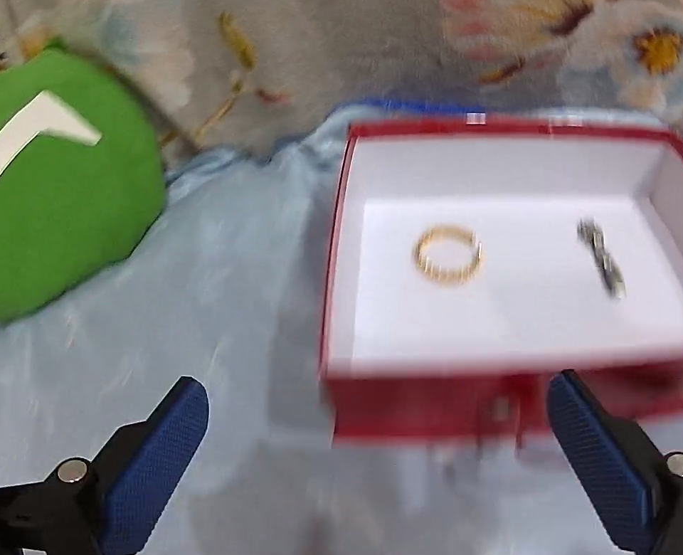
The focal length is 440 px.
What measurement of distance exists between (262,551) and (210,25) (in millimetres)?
463

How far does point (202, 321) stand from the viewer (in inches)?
13.68

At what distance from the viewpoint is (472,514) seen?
224 millimetres

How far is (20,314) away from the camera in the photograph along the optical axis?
37.5 cm

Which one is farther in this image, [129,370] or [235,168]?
[235,168]

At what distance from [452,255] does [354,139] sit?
5.20 inches

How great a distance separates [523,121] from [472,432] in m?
0.266

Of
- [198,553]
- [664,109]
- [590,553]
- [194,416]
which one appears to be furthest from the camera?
[664,109]

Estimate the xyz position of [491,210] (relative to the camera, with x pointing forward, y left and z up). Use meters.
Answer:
(0.402, -0.144, 0.064)

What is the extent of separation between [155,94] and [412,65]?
298 mm

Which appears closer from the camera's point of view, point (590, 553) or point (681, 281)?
point (590, 553)

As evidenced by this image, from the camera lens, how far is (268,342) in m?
0.332

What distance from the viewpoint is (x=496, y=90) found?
44.1 centimetres

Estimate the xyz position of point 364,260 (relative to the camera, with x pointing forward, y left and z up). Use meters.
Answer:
(0.381, -0.020, 0.015)

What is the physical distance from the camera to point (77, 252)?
39.5 cm

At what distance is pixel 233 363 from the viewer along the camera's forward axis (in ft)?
1.043

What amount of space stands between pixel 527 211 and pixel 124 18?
0.472 m

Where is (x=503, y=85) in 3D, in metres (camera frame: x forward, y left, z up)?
(0.434, -0.180, 0.215)

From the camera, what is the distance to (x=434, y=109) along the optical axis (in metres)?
0.460

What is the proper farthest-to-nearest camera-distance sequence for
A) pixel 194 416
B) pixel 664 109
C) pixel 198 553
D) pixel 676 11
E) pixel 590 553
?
1. pixel 664 109
2. pixel 676 11
3. pixel 198 553
4. pixel 590 553
5. pixel 194 416

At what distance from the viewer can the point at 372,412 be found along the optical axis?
240 millimetres

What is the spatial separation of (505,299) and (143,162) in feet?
1.323
